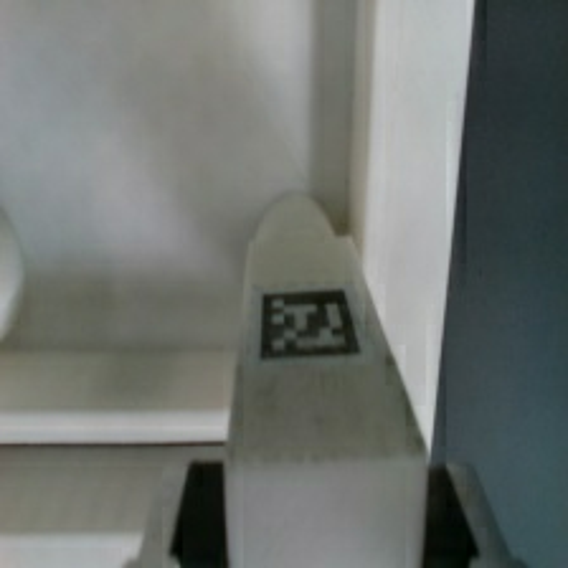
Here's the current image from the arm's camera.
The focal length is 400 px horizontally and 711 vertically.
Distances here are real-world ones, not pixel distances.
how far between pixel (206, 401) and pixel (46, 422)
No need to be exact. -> Approximately 5 cm
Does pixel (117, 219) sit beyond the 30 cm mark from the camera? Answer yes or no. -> No
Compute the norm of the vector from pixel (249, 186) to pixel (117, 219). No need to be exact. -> Approximately 5 cm
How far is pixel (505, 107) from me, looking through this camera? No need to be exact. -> Approximately 15 cm
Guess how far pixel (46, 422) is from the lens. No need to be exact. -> Approximately 13 cm
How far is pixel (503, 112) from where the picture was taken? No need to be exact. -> Approximately 15 cm
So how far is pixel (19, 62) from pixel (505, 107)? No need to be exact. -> Approximately 17 cm
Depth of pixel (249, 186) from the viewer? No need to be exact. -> Approximately 15 cm
